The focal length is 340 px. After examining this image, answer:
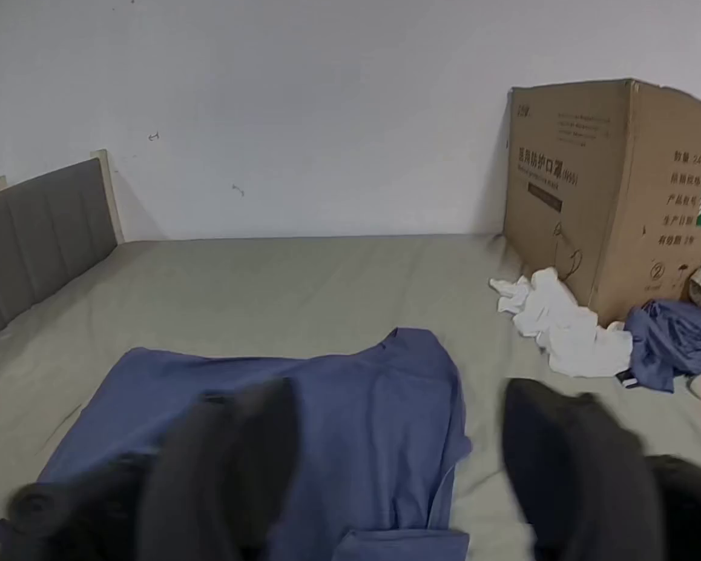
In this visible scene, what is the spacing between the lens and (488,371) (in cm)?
53.9

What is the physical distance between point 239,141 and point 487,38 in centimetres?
88.4

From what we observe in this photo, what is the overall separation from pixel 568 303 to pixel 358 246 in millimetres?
646

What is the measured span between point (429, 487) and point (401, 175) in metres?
0.931

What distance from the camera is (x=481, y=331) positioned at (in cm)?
64.2

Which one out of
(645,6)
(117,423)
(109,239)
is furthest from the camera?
(109,239)

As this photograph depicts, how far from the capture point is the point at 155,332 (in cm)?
69.0

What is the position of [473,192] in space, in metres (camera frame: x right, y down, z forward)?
(0.412, -0.294, 1.080)

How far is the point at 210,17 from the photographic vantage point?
0.879 m

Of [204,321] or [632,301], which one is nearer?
[632,301]

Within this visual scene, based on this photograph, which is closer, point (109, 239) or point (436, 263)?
point (436, 263)

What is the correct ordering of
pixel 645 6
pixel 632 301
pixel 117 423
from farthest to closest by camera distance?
pixel 645 6
pixel 632 301
pixel 117 423

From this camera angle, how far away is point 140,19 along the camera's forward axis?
878mm

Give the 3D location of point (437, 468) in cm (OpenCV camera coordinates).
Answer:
(10.3, 24.2, 39.2)

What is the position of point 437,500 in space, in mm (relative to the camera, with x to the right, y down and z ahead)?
(91, 261, 346)

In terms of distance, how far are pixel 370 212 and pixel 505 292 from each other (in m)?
0.562

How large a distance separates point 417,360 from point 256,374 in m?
0.271

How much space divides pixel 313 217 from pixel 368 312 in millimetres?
554

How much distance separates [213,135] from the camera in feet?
3.525

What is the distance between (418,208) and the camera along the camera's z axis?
1.126 metres

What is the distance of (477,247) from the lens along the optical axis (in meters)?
1.011

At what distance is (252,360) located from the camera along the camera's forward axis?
1.993ft

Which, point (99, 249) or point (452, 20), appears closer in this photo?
point (452, 20)
